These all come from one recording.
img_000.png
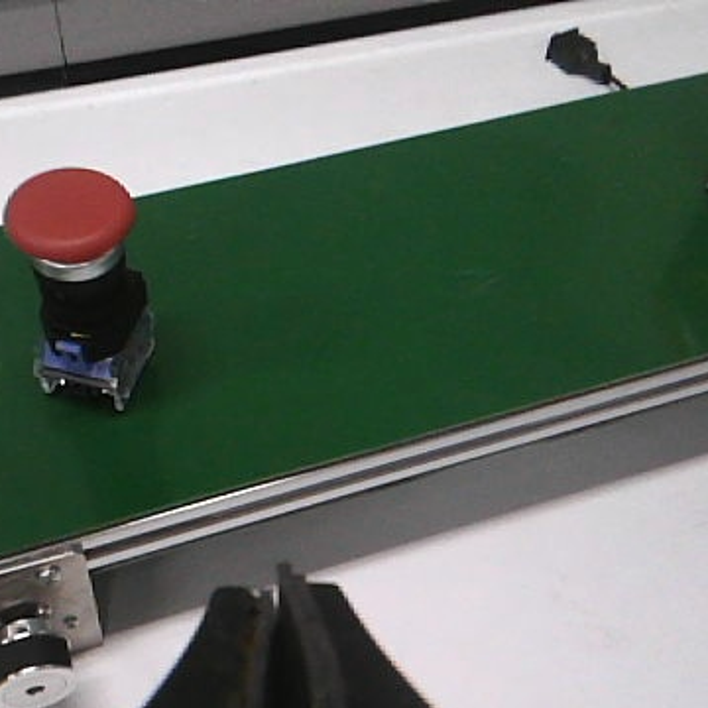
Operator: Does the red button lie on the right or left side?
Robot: left
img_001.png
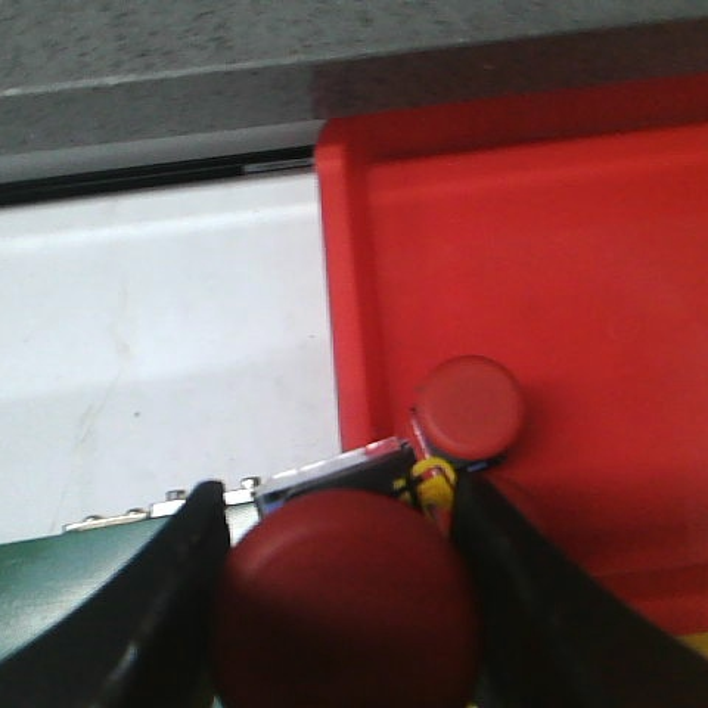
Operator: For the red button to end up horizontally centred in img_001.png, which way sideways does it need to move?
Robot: left
